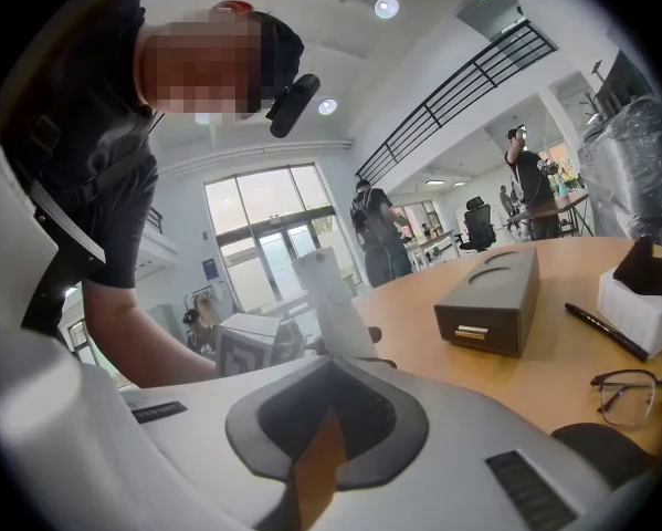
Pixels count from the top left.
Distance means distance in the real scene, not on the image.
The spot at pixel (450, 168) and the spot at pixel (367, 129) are 12.7ft apart.
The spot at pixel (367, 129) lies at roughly 19.0ft from the camera.
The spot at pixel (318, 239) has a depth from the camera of 21.4ft.
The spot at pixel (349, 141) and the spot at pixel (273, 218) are 16.8ft apart.
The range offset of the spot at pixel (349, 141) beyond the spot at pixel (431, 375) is 21.4ft.
